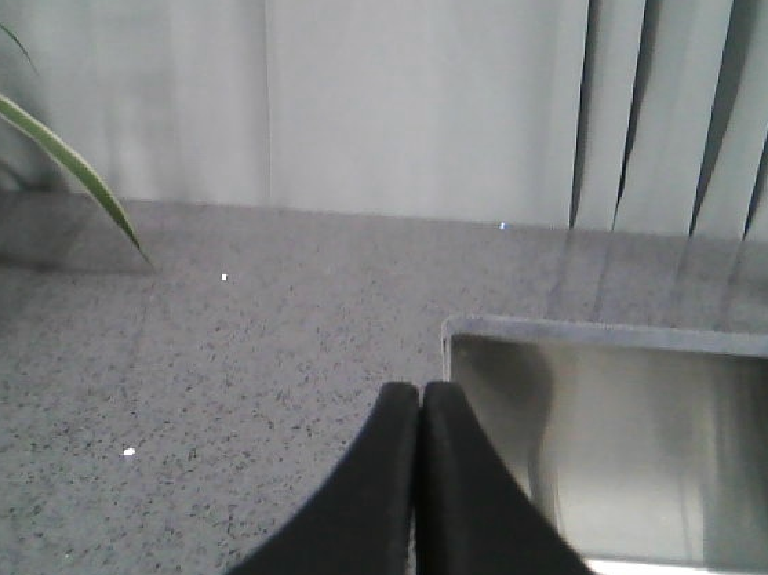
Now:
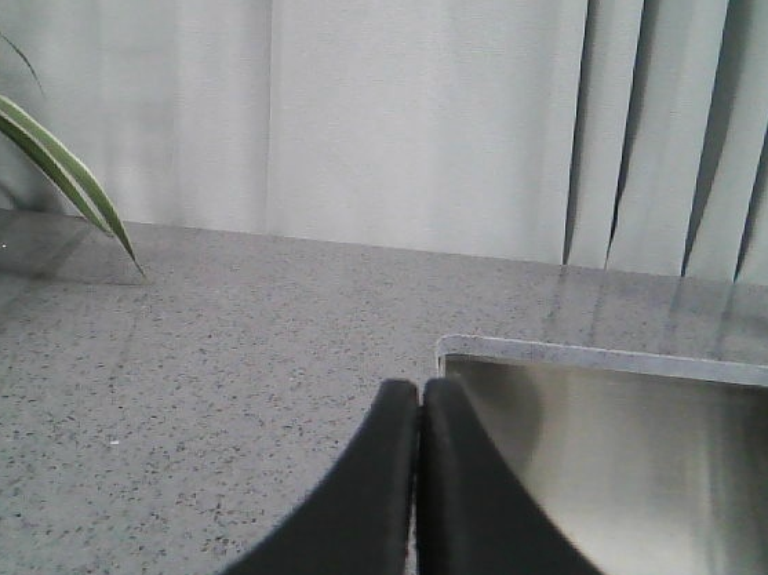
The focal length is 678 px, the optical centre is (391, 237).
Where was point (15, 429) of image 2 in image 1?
[33, 441]
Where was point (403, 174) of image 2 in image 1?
[406, 142]
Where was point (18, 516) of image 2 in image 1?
[40, 536]
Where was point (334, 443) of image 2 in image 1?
[341, 444]
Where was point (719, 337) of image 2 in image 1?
[725, 305]
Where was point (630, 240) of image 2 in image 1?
[638, 201]
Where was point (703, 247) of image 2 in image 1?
[713, 206]
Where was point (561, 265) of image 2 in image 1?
[568, 229]
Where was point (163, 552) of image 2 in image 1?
[179, 569]
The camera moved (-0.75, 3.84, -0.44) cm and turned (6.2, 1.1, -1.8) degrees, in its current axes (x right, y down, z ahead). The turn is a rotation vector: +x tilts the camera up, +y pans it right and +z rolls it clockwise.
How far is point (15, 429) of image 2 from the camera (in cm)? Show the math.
Same point in image 1: (33, 441)
Lens distortion: small
With the camera's turn undone = (33, 441) rotated by (-6.2, -1.1, 1.8) degrees = (-6, 514)
Disparity in y = 514 − 429 = 85 px
Pixels from centre = 514 − 237 = 277 px
Depth = (focal length × move down − pixels from centre × move ahead) / disparity = (678 × 3.84 − 277 × (-0.44)) / 85 = (2603.52 − (-121.88)) / 85 = 2725.4 / 85 = 32.1 cm
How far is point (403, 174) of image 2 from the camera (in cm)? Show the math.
Same point in image 1: (406, 142)
Lens distortion: small
With the camera's turn undone = (406, 142) rotated by (-6.2, -1.1, 1.8) degrees = (395, 216)
Disparity in y = 216 − 174 = 42 px
Pixels from centre = 216 − 237 = -21 px
Depth = (focal length × move down − pixels from centre × move ahead) / disparity = (678 × 3.84 − (-21) × (-0.44)) / 42 = (2603.52 − 9.24) / 42 = 2594.28 / 42 = 61.8 cm
